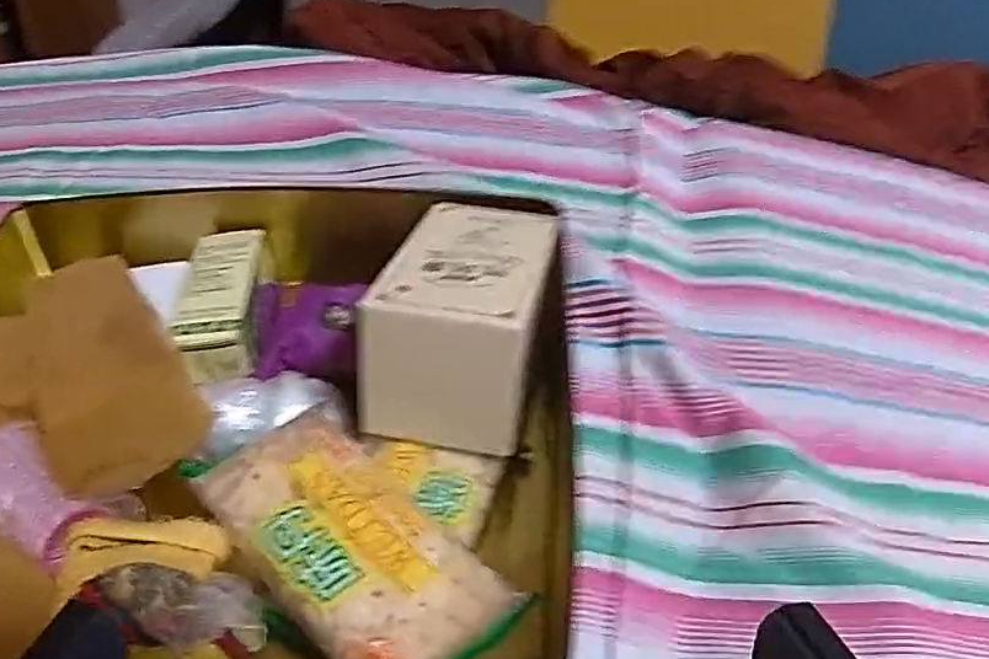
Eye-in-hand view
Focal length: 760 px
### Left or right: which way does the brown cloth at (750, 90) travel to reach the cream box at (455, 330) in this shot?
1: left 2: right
1: left

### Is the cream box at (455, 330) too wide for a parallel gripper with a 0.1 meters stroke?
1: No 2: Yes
1: No

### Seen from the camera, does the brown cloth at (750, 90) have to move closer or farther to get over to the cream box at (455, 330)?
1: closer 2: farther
1: closer

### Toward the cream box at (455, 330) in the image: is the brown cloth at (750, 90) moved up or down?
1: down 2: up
1: down

